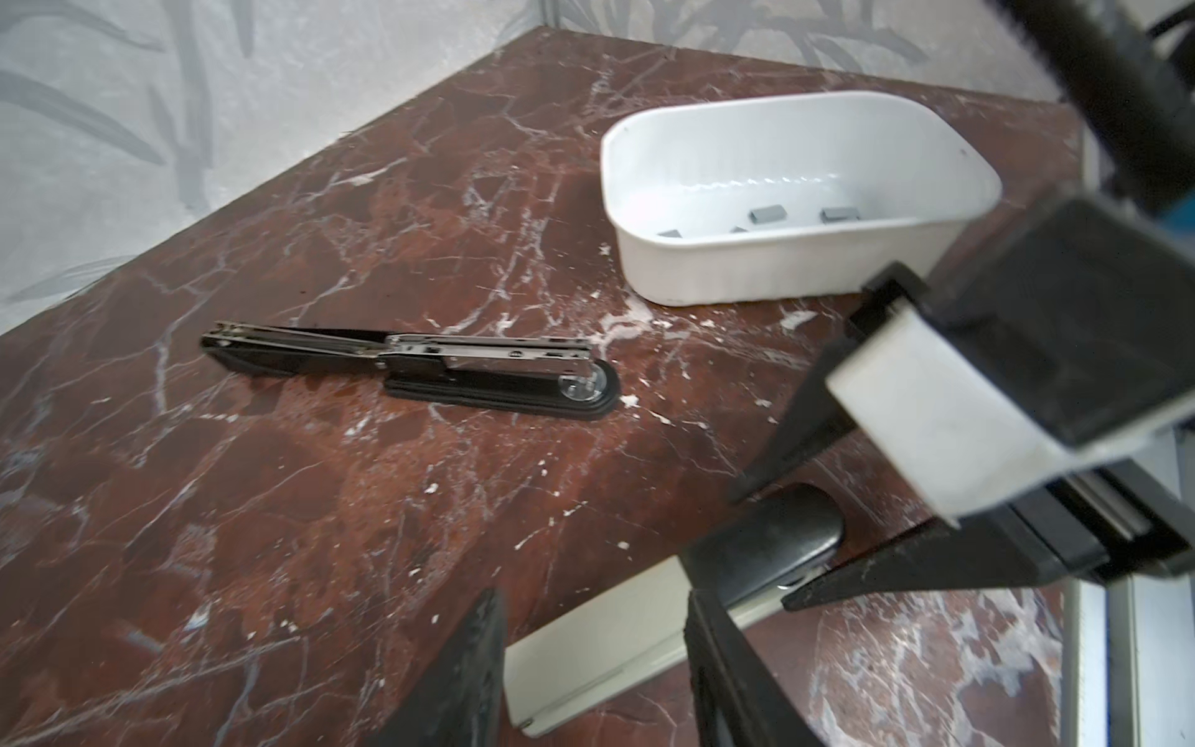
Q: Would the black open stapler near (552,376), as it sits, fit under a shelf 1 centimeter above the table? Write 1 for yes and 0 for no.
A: 0
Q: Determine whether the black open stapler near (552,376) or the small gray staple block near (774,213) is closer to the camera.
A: The black open stapler.
